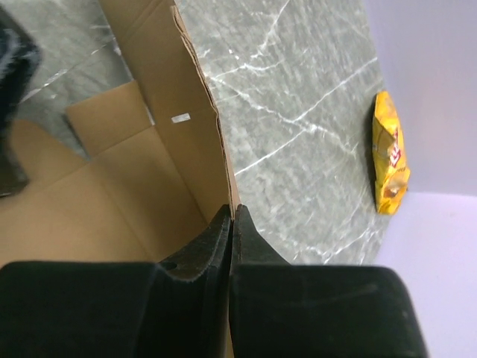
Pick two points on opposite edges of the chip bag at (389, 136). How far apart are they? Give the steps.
True size ≈ 24.6 cm
Edge pixels: (386, 91), (394, 213)
Size in the image = √((394 − 386)² + (213 − 91)²) = 122 px
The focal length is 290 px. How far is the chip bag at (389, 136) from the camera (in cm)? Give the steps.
Distance = focal length × true size / size in the image = 290 × 24.6 / 122 = 58.5 cm
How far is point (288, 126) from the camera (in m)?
0.386
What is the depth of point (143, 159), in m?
0.240
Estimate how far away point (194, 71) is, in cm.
17.3
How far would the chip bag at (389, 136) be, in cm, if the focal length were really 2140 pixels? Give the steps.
Distance = focal length × true size / size in the image = 2140 × 24.6 / 122 = 431.5 cm
